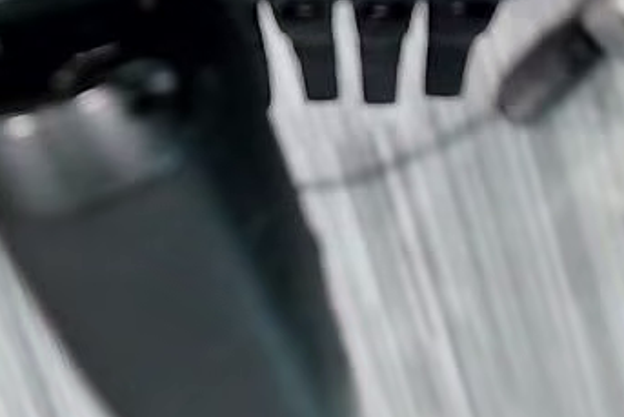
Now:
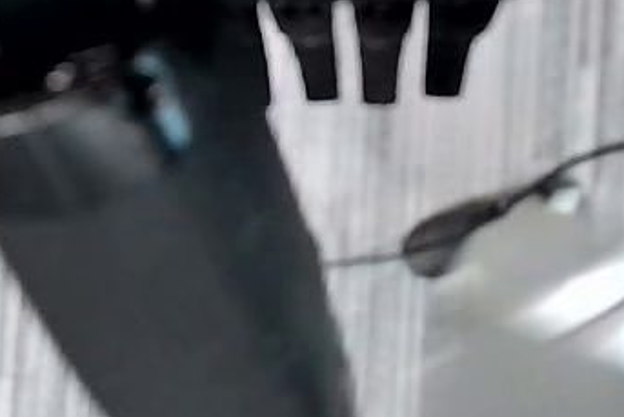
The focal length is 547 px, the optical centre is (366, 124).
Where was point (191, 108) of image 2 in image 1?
on the gripper
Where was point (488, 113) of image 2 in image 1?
out of view
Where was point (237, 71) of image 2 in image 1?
on the gripper
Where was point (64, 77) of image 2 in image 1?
on the gripper
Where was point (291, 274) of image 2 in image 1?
on the gripper
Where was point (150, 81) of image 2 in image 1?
on the gripper
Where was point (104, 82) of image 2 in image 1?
on the gripper
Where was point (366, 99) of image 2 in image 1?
on the gripper
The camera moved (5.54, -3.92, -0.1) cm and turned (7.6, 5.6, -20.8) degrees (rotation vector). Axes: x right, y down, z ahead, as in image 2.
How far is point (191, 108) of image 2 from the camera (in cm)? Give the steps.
Same point in image 1: it moves with the camera, so can't triangulate
Depth by eye ≈ 5.9 cm
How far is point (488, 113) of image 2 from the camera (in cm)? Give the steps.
Same point in image 1: out of view, so can't triangulate
Depth by eye ≈ 60.4 cm
